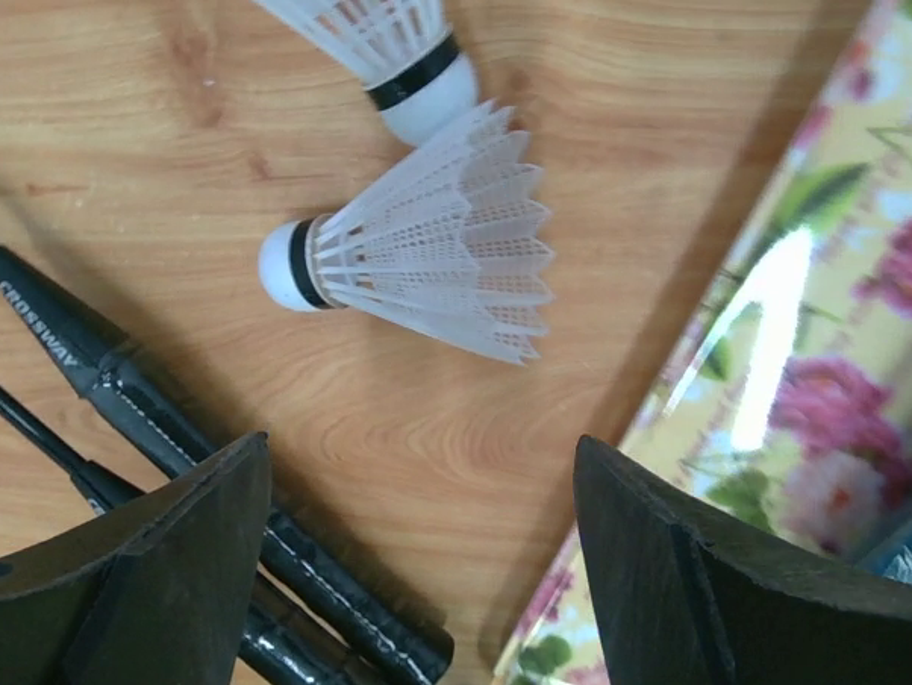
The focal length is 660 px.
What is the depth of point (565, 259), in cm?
19.4
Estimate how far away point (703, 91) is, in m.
0.172
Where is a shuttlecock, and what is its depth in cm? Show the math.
Position in the image: (426, 256)
Endpoints: (395, 323), (441, 132)
Span in pixels = sqrt((441 - 395)^2 + (323 - 132)^2) = 196 px
Real span: about 4.8 cm
Depth = focal length * real span / span in pixels = 660 * 4.8 / 196 = 16.2 cm
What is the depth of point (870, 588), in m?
0.069
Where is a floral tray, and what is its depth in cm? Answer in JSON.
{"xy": [871, 334], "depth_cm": 18.7}
